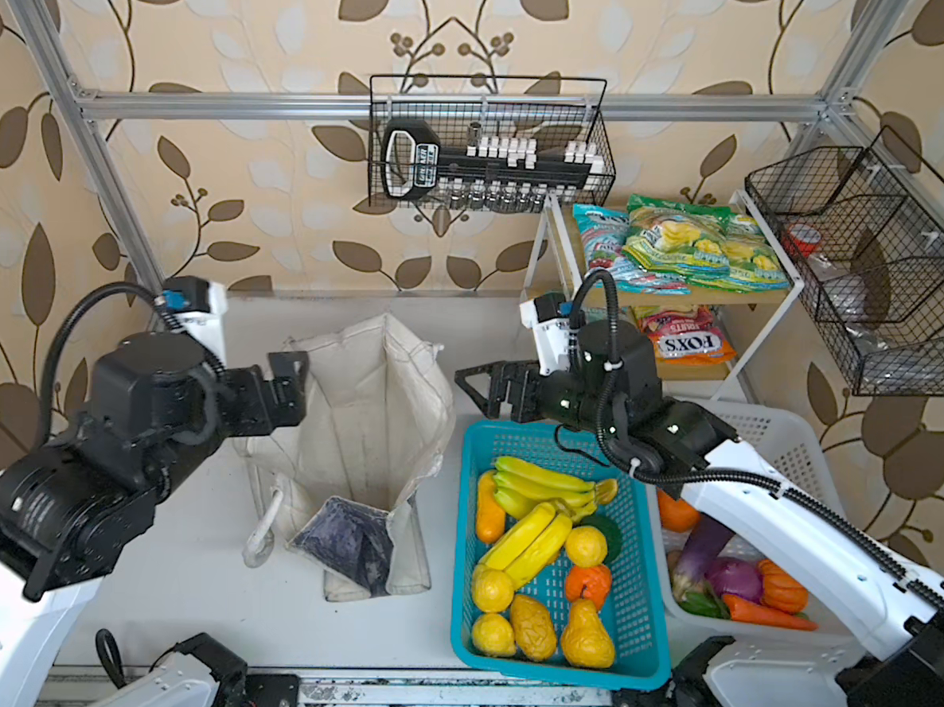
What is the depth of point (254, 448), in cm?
79.6
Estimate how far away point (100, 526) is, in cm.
36.0
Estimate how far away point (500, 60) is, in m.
0.89
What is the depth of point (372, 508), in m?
0.66
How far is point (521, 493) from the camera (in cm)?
89.3
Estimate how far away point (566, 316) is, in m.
0.66
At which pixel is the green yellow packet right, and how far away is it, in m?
(754, 263), 0.762 m
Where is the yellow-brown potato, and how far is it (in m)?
(532, 618), 0.779 m
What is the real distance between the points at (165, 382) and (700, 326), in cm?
82.8
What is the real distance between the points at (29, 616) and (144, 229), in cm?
94.0
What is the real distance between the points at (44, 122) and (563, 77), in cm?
80.3
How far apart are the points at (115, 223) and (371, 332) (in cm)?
60.2
